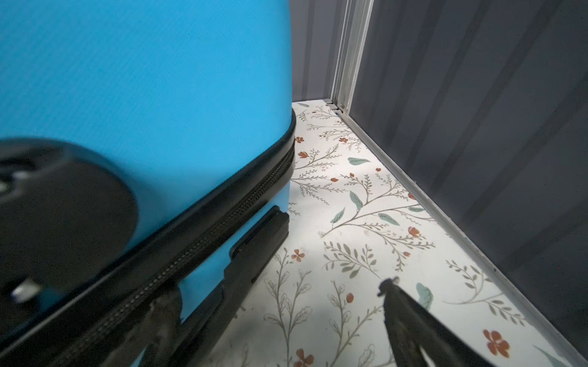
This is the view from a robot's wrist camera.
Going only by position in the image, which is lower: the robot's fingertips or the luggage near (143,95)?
the robot's fingertips
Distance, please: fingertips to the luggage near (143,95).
0.092 meters
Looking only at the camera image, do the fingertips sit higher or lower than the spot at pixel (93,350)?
higher
